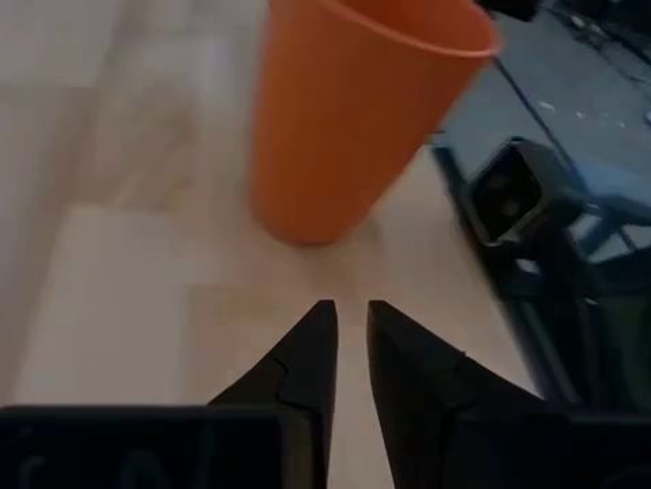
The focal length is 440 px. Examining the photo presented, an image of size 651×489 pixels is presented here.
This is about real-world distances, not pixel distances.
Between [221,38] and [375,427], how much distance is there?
262 mm

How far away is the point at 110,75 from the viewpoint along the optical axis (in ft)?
0.764

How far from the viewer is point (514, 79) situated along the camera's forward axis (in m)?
2.513

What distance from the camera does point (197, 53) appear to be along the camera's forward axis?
0.902 ft

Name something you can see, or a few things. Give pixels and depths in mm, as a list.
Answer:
- cup (350,116): 139 mm

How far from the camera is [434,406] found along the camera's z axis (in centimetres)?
6.3

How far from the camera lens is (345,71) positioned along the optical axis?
0.418 ft

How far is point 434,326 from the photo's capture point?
19.9 cm

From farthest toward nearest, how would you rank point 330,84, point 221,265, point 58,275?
point 221,265, point 58,275, point 330,84

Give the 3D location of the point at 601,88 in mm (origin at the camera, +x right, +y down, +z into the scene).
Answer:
(1845, -1039, 2946)

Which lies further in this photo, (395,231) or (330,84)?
(395,231)

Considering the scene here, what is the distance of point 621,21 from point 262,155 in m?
4.298

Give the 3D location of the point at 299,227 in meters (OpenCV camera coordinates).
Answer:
(-0.011, -0.007, 0.189)

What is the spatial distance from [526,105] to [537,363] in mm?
2495

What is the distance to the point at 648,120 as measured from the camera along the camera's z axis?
112.04 inches

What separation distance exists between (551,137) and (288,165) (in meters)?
2.358

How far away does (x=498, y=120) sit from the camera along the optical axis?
83.43 inches

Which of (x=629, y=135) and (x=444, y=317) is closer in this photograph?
(x=444, y=317)
